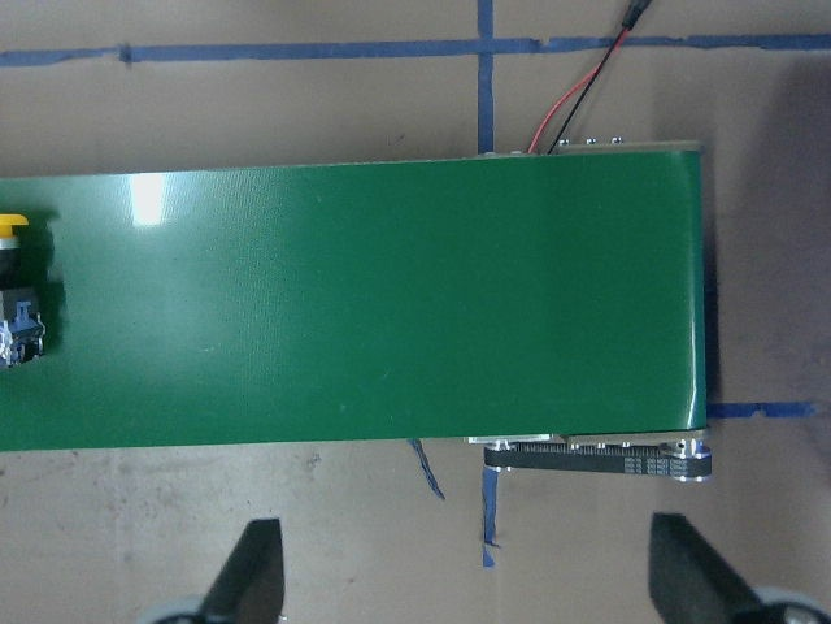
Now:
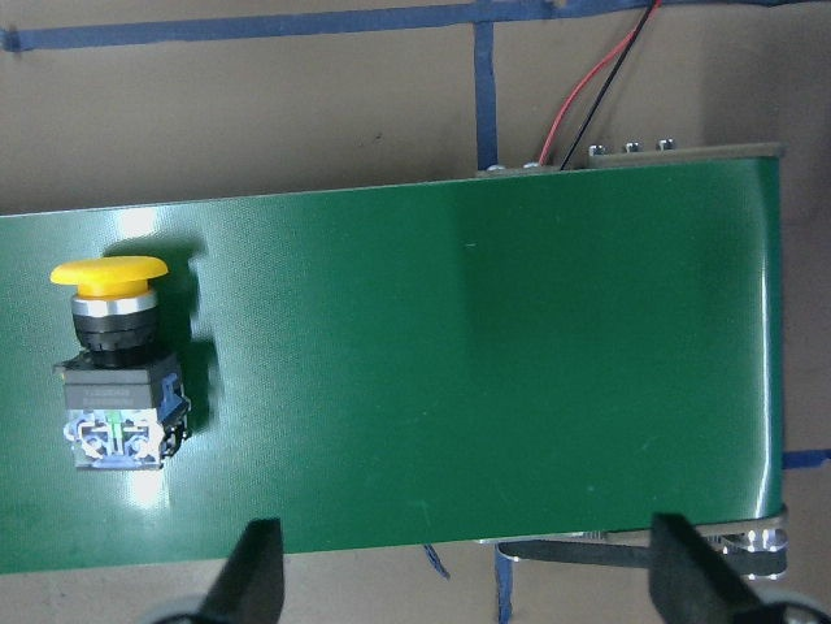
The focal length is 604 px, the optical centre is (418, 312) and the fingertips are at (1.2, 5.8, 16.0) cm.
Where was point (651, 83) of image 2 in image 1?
[613, 102]
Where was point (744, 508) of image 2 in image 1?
[675, 421]
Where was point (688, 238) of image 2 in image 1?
[629, 210]
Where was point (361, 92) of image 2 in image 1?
[390, 103]
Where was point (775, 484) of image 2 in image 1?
[701, 403]
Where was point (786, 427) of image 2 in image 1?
[723, 381]
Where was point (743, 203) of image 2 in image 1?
[672, 185]
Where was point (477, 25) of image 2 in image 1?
[481, 55]
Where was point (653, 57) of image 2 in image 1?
[616, 83]
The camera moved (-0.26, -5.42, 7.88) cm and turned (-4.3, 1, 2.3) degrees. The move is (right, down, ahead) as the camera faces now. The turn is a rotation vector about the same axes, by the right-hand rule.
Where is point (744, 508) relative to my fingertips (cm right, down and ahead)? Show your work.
Same point in image 1: (675, 421)
Lens distortion: small
Without the rotation = (675, 421) rotated by (4.3, -1, -2.3) degrees = (663, 364)
Shift in y = 364 - 508 = -144 px
Pixels from centre = 364 - 312 = 52 px
Depth = (focal length * move down - pixels from centre * move ahead) / shift = (604 * (-5.42) - 52 * 7.88) / (-144) = (-3273.68 - 409.76) / (-144) = -3683.44 / (-144) = 25.6 cm
Right of the camera = (x - centre x) * depth / focal length = (744 - 418) * 25.6 / 604 = 13.8 cm
Down from the camera = (y - centre y) * depth / focal length = (508 - 312) * 25.6 / 604 = 8.3 cm
From the fingertips = (right, down, depth) - fingertips = (13.8, 8.3, 25.6) - (1.2, 5.8, 16.0) = (12.6, 2.5, 9.6) cm
Between the fingers? no
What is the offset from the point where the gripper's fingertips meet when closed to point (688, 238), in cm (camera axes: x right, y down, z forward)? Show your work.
Same point in image 1: (629, 210)
Lens distortion: small
Without the rotation = (629, 210) rotated by (4.3, -1, -2.3) degrees = (615, 155)
Shift in y = 155 - 238 = -83 px
Pixels from centre = 155 - 312 = -157 px
Depth = (focal length * move down - pixels from centre * move ahead) / shift = (604 * (-5.42) - (-157) * 7.88) / (-83) = (-3273.68 - (-1237.16)) / (-83) = -2036.52 / (-83) = 24.5 cm
Right of the camera = (x - centre x) * depth / focal length = (688 - 418) * 24.5 / 604 = 11.0 cm
Down from the camera = (y - centre y) * depth / focal length = (238 - 312) * 24.5 / 604 = -3.0 cm
From the fingertips = (right, down, depth) - fingertips = (11.0, -3.0, 24.5) - (1.2, 5.8, 16.0) = (9.8, -8.8, 8.5) cm
Between the fingers? no
